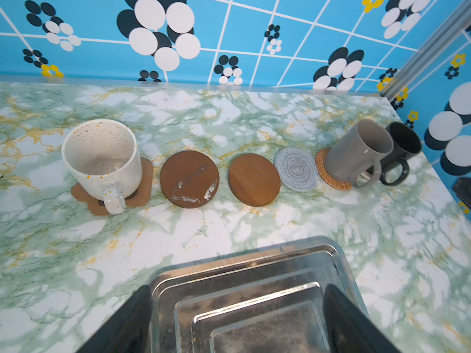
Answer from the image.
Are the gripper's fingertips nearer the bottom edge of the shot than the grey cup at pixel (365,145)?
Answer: yes
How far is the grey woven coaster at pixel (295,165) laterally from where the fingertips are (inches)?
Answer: 5.4 right
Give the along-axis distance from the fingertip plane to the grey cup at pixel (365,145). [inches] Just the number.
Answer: 12.5
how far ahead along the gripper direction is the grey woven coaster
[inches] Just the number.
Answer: 14.9
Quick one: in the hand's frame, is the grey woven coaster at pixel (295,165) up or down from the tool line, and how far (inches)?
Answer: 4.9 down
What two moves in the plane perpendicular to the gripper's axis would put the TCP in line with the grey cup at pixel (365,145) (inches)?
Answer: 9.5 right / 2.2 down
